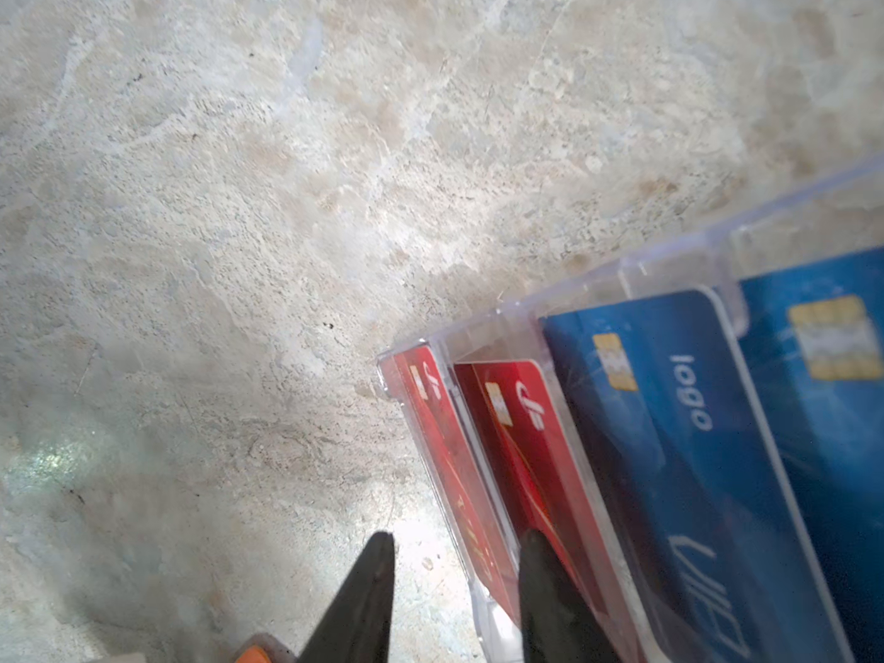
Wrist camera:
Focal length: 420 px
1. In the left-right direction, how far is the red credit card at (476,512) from the fingers?
1.0 cm right
2. how far forward must the claw go to be level with the red credit card at (476,512)
3.0 cm
